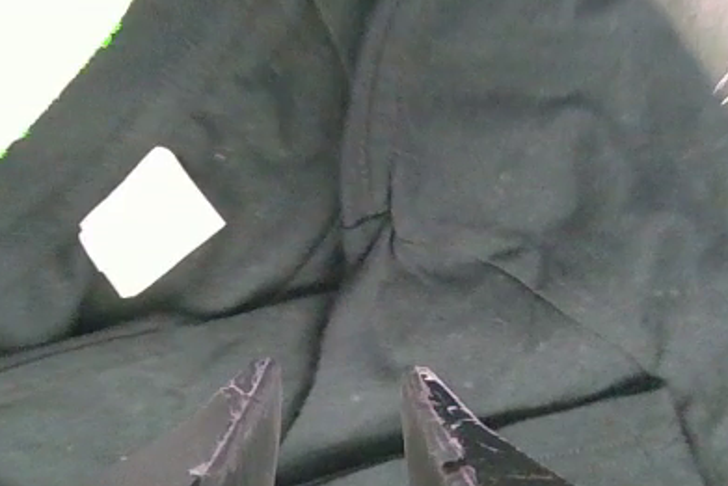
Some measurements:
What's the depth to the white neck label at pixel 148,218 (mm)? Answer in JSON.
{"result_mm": 198}
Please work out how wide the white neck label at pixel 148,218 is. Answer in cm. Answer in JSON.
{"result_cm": 2.5}
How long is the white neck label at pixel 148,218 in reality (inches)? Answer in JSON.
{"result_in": 1.4}
